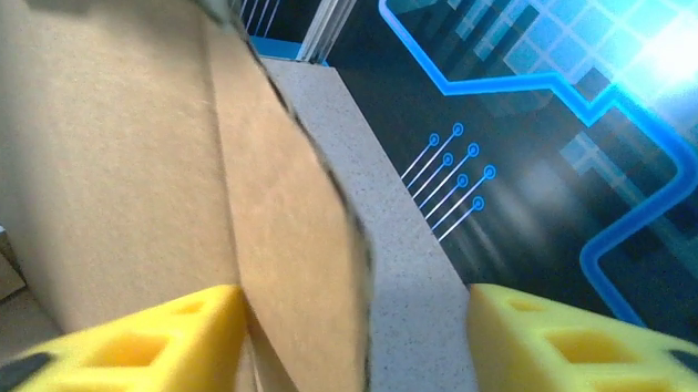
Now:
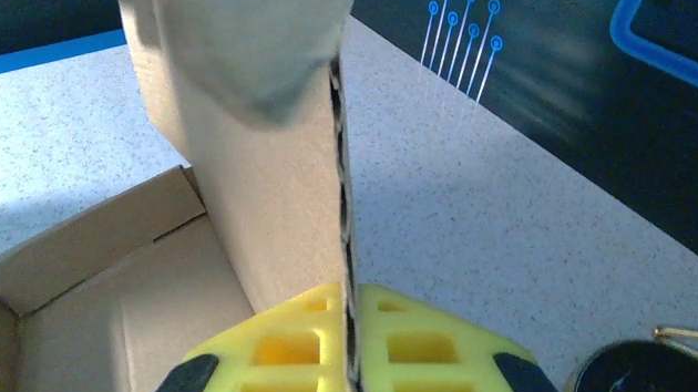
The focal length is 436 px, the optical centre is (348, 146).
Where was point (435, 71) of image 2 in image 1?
[411, 193]
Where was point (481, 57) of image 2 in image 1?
[459, 205]
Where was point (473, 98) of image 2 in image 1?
[436, 235]
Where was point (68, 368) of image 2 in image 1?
out of view
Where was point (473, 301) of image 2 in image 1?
out of view
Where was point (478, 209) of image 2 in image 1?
[409, 363]
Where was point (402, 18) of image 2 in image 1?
[401, 129]
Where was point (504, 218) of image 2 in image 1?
[430, 381]
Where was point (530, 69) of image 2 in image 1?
[498, 241]
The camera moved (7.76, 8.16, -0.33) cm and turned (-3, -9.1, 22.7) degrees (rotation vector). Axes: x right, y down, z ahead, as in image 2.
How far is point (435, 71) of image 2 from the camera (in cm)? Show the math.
Same point in image 1: (411, 193)
Lens distortion: small
With the camera's turn undone = (411, 193) rotated by (3, 9.1, -22.7) degrees = (491, 129)
Disparity in y = 129 - 71 = 58 px
Pixels from centre = 129 - 146 = -17 px
Depth = (focal length * move down - pixels from centre * move ahead) / disparity = (436 * 8.16 - (-17) * (-0.33)) / 58 = (3557.76 - 5.61) / 58 = 3552.15 / 58 = 61.2 cm
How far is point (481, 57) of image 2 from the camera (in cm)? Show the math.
Same point in image 1: (459, 205)
Lens distortion: small
With the camera's turn undone = (459, 205) rotated by (3, 9.1, -22.7) degrees = (545, 121)
Disparity in x = 545 - 481 = 64 px
Pixels from centre = 545 - 348 = 197 px
Depth = (focal length * move right - pixels from centre * move ahead) / disparity = (436 * 7.76 - 197 * (-0.33)) / 64 = (3383.36 - (-65.01)) / 64 = 3448.37 / 64 = 53.9 cm
